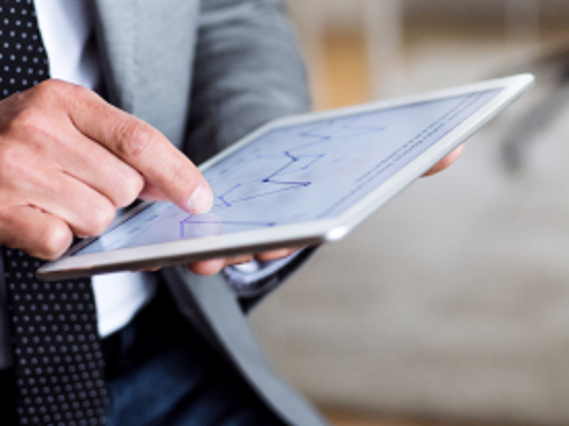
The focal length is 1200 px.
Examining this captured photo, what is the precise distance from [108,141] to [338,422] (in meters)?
1.57

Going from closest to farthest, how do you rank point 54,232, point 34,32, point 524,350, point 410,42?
point 54,232 < point 34,32 < point 524,350 < point 410,42

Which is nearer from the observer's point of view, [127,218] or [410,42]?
[127,218]

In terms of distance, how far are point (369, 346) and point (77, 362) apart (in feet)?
5.01

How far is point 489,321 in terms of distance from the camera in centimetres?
250

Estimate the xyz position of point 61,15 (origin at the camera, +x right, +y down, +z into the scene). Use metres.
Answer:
(-0.18, -0.16, 0.99)

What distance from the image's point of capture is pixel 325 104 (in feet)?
12.2

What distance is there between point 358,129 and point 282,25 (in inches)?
12.4

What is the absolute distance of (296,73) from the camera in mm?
1120

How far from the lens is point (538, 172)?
3206 millimetres

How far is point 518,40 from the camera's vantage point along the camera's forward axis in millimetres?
4285

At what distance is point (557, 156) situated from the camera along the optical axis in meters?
3.29

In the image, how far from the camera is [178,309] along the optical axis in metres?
1.06

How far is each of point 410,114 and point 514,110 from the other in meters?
2.95

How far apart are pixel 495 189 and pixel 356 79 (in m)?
1.02

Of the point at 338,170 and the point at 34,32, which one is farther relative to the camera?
the point at 34,32

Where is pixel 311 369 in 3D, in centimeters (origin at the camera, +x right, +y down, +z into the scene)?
(5, 31, 239)

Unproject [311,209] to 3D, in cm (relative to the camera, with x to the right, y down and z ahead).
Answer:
(2, 0, 70)

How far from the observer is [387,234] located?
9.65 ft

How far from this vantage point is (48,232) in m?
0.74

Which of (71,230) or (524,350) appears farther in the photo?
(524,350)

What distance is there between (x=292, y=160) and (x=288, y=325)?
5.74 ft

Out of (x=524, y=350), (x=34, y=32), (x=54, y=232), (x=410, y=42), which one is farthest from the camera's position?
(x=410, y=42)
